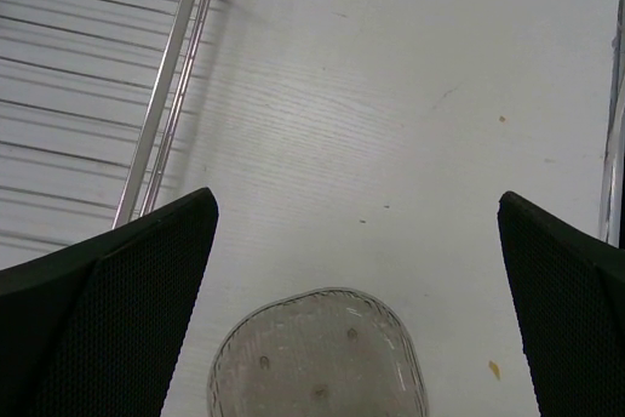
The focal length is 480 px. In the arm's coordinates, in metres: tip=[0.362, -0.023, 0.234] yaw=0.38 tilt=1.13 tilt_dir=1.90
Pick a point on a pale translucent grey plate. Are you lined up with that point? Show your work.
Pale translucent grey plate: at (321, 360)
Spot straight below the gripper: (339, 238)
Gap right in the picture: about -0.010 m
Gap up in the picture: about -0.087 m
Picture right, in the arm's axes = (cos(yaw), sin(yaw)) = (cos(0.38), sin(0.38)) = (0.929, 0.371)
Picture up, in the arm's axes = (-sin(yaw), cos(yaw)) = (-0.371, 0.929)
Move = gap right * picture right + gap up * picture up = -0.010 * (0.929, 0.371) + (-0.087) * (-0.371, 0.929) = (0.023, -0.085) m
New position = tip + move = (0.362, -0.023) + (0.023, -0.085) = (0.385, -0.108) m
Length of the move = sqrt(0.023^2 + (-0.085)^2) = 0.088 m
Lined up (within 0.02 m)? 0.088 >= 0.02, so no
